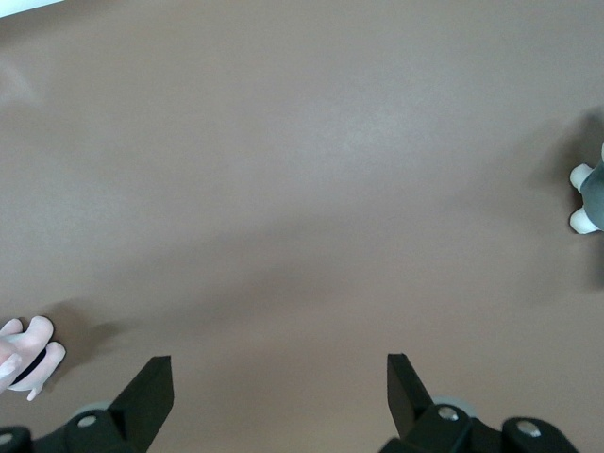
the grey animal @ (590, 197) or the point at (543, 353) nearer camera - The grey animal @ (590, 197).
depth at the point at (543, 142) - 57.8 cm.
the point at (515, 133) z-depth - 57.9 cm.
depth of the puppy @ (27, 357) - 58.9 cm.
lens-to-point at (158, 348) distance - 66.0 cm.
